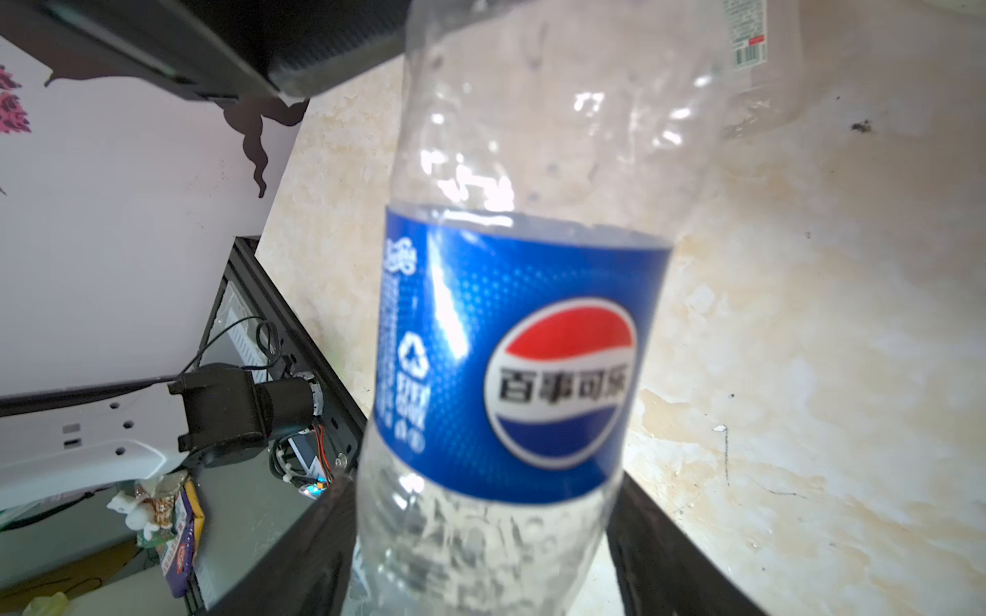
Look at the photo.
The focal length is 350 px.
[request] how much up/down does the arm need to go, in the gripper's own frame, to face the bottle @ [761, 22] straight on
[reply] Move 12 cm up.
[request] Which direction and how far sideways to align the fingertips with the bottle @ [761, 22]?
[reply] Best guess: 14 cm right.
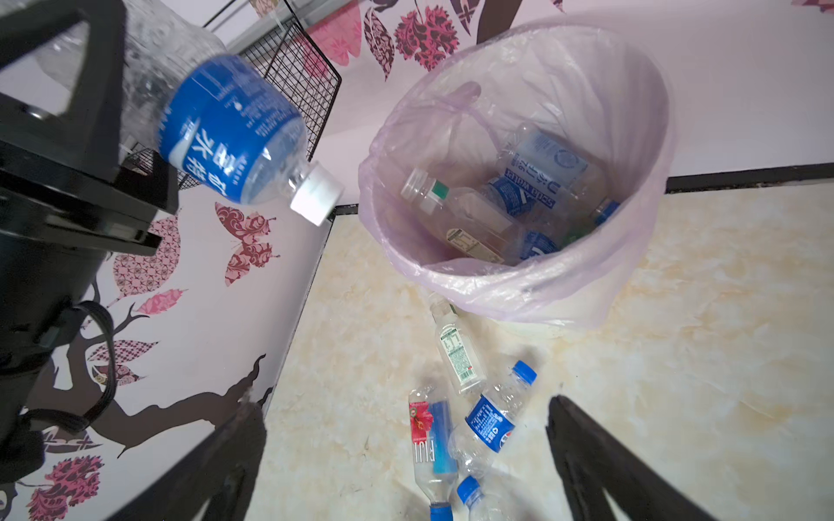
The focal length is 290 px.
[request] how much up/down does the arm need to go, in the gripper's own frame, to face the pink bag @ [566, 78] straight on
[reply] Move 10 cm up.
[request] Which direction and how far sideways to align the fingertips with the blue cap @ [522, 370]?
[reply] Best guess: 17 cm right.
